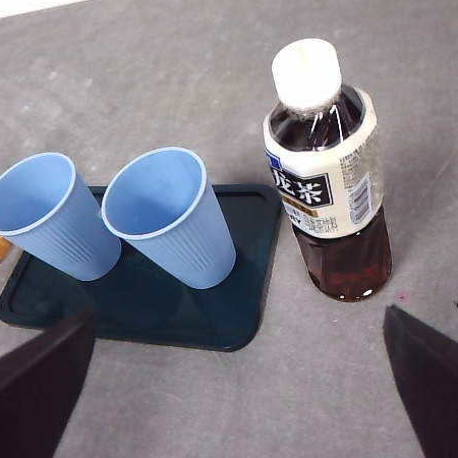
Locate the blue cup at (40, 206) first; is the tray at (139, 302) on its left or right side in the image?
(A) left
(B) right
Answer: B
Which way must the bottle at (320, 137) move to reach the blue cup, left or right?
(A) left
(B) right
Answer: A
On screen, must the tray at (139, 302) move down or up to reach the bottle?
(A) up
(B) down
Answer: A
